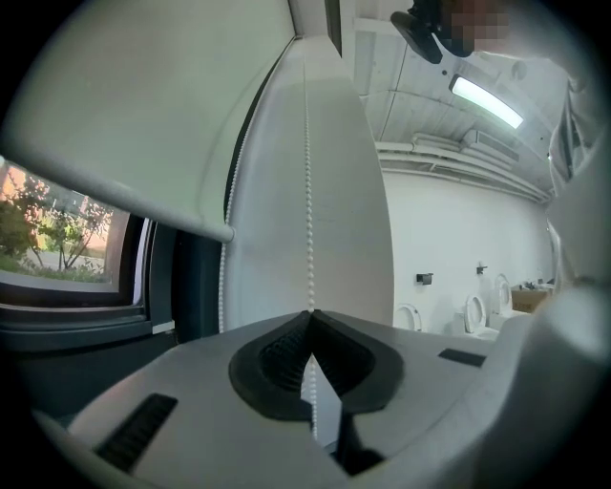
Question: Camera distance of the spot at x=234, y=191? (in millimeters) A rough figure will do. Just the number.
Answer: 205

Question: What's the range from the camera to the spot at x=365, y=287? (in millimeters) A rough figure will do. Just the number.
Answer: 152

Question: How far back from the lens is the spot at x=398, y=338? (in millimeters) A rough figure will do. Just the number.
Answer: 60

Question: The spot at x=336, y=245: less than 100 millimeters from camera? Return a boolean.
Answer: false

